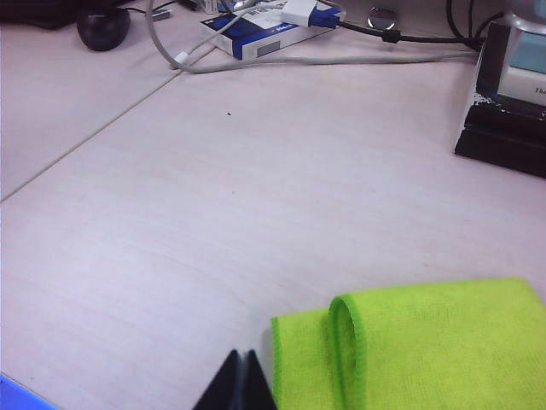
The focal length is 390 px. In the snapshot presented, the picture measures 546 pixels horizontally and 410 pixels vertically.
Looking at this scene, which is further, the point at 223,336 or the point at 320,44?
the point at 320,44

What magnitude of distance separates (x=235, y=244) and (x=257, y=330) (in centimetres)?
7.0

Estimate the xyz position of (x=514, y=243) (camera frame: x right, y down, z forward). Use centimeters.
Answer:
(17.7, 2.9, 29.3)

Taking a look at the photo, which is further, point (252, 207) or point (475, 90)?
point (475, 90)

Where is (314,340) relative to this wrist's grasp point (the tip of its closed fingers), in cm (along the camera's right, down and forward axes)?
(2.9, 3.9, 12.2)

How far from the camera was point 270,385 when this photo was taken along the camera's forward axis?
0.706ft

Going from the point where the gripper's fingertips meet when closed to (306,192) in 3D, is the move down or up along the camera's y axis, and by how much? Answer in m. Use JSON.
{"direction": "up", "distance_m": 0.047}

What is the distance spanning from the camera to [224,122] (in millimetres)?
401

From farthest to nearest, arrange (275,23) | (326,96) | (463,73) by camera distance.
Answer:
(275,23)
(463,73)
(326,96)

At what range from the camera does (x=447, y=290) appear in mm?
224

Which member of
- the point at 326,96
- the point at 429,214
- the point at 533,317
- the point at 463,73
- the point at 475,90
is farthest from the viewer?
the point at 463,73

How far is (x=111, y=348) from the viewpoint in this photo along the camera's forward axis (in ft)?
0.753

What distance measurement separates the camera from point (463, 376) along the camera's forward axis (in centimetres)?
20.3

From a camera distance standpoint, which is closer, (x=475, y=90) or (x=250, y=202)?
(x=250, y=202)

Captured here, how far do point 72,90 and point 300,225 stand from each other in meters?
0.321

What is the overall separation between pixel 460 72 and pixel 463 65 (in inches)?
0.87

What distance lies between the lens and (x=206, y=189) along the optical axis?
0.329 metres

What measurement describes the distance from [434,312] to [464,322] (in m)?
0.019

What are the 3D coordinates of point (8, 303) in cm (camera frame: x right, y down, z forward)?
(-17.3, 6.4, 24.9)

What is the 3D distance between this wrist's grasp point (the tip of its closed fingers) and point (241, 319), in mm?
153

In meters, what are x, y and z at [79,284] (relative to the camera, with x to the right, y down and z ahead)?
(-0.132, 0.054, 0.260)

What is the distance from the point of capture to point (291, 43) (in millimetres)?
533

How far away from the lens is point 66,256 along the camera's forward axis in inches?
10.87

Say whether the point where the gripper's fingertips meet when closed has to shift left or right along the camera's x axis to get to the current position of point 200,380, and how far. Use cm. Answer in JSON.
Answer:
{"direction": "left", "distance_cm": 3.4}

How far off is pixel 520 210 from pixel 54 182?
38.9 cm

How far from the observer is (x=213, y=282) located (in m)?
0.263

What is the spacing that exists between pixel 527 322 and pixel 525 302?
0.013m
